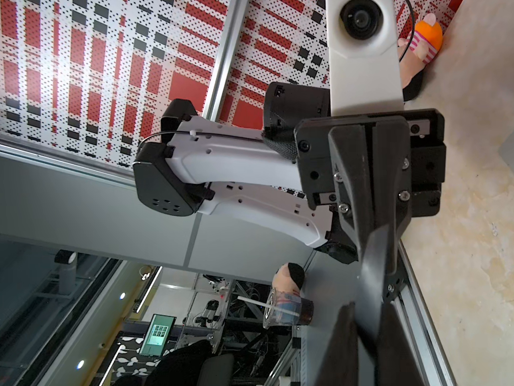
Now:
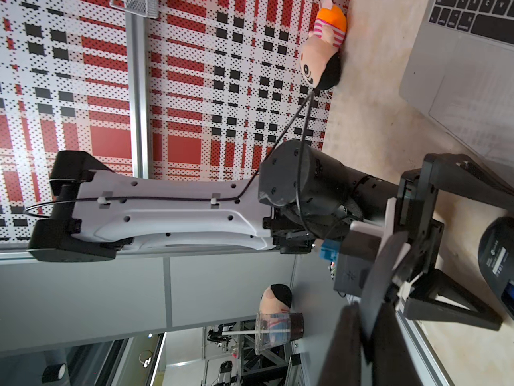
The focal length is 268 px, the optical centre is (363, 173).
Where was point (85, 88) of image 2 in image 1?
[179, 35]
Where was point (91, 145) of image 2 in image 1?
[169, 89]
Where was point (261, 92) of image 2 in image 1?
hidden
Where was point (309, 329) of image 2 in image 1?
[316, 320]
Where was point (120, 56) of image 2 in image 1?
[218, 14]
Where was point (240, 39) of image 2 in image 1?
hidden
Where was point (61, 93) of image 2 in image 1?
[157, 34]
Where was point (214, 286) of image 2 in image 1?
[234, 244]
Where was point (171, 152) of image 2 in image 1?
[237, 116]
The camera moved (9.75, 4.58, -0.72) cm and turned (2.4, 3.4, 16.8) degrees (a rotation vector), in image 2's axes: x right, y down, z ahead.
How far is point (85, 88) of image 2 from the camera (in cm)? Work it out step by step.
Same point in image 1: (179, 35)
Lens distortion: small, but non-square pixels can throw off triangulation
Depth ≈ 54.9 cm
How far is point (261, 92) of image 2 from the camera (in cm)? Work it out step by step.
Same point in image 1: hidden, so can't triangulate
Depth ≈ 68.6 cm
